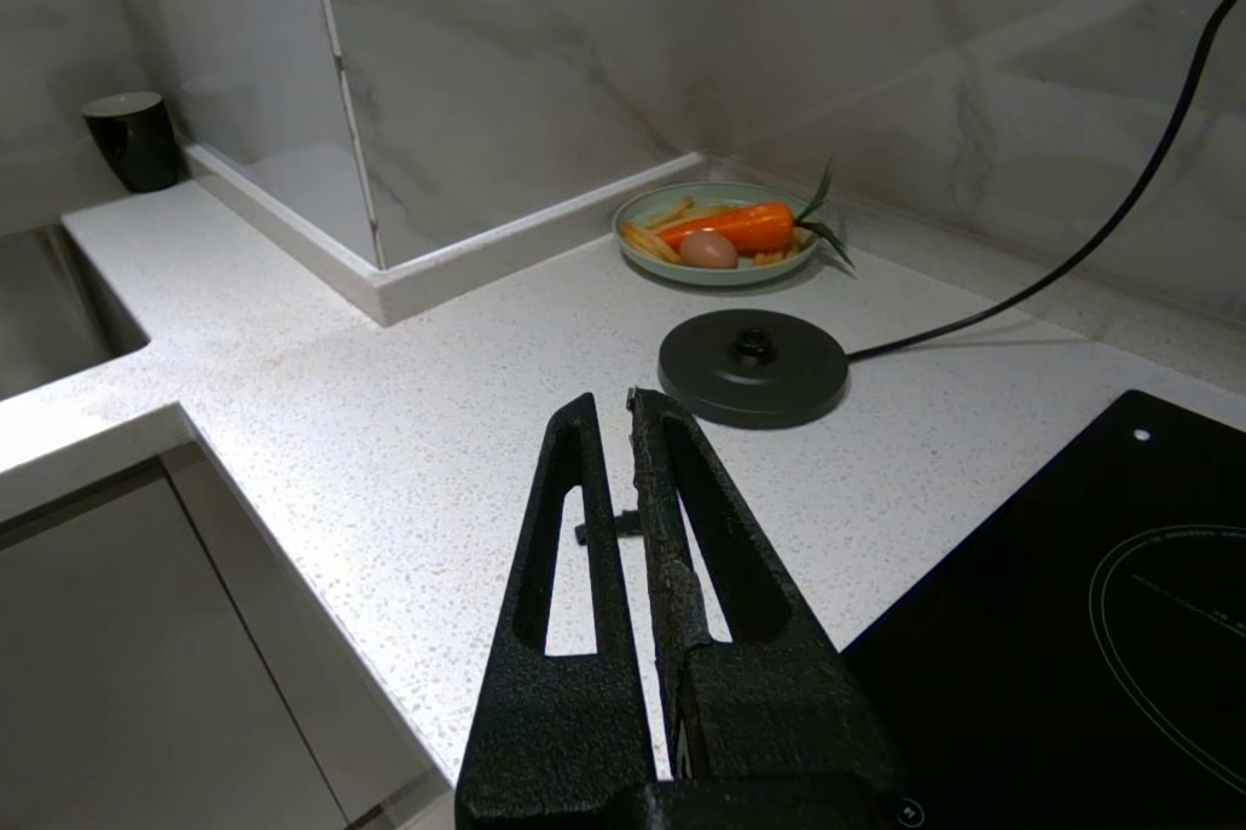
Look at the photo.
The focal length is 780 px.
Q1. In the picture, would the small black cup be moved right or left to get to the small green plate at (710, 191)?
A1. right

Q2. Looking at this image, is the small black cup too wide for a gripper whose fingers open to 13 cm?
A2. no

